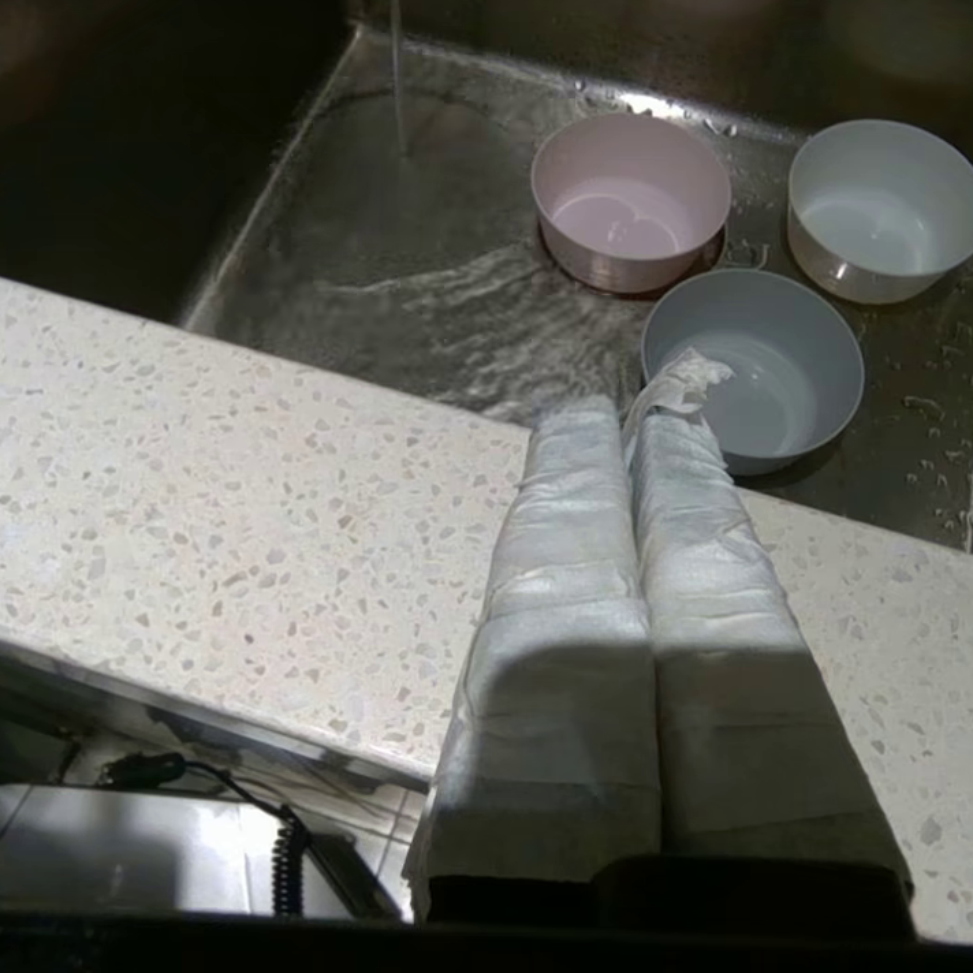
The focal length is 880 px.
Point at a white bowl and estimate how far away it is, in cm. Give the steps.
Pixel: (886, 207)
Edges: (888, 120), (888, 304)
Size in the image = 304 − 120 = 184 px
Actual size ≈ 11.6 cm
Distance = focal length × actual size ÷ size in the image = 880 × 11.6 ÷ 184 = 55.5 cm
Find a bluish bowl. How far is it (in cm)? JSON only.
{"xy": [753, 355], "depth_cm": 51.7}
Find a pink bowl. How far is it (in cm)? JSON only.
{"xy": [630, 201], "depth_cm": 57.5}
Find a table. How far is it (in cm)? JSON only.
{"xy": [67, 439], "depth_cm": 24.3}
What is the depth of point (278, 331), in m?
0.526
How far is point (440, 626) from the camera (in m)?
0.225
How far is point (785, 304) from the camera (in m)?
0.504
